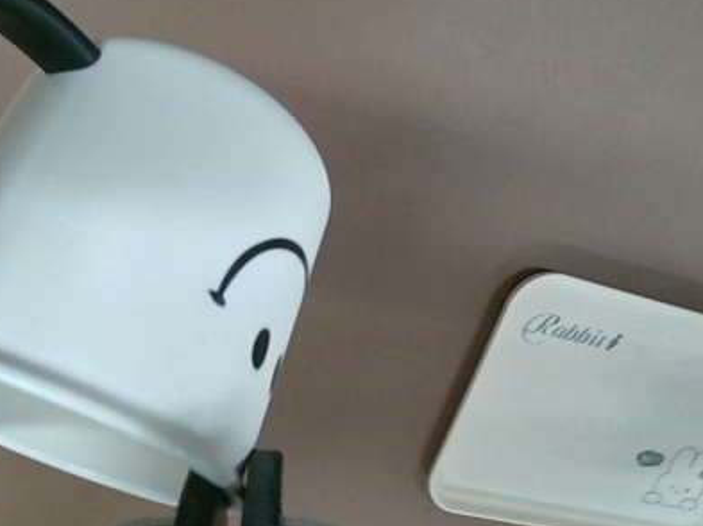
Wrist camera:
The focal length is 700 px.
point (213, 347) range from camera: 131 millimetres
camera-to-point (367, 11) distance: 448 millimetres
depth to point (430, 278): 525 millimetres
farther from lens, point (668, 525) or point (362, 263): point (668, 525)
point (50, 167) depth (from camera): 125 millimetres
point (582, 405) depth (from camera): 596 millimetres
